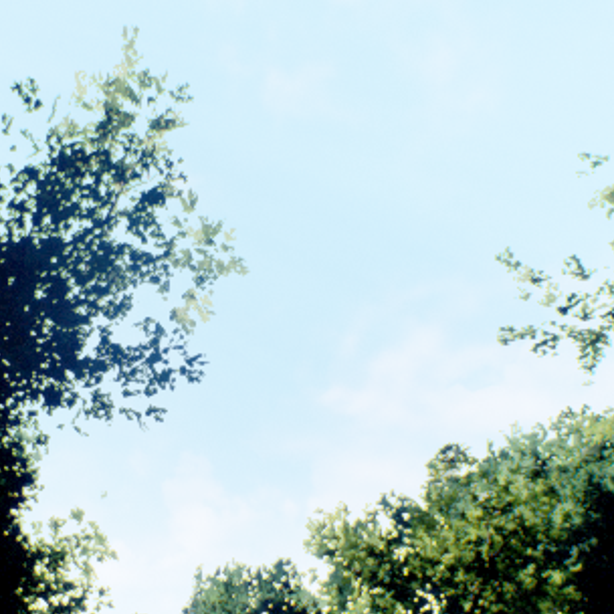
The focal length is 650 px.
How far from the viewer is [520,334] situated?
109 ft

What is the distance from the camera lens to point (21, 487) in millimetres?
32937

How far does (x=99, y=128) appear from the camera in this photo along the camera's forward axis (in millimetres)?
17366

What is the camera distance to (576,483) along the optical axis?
70951 mm

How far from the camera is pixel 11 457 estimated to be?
32.3 metres

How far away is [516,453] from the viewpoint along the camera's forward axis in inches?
3283
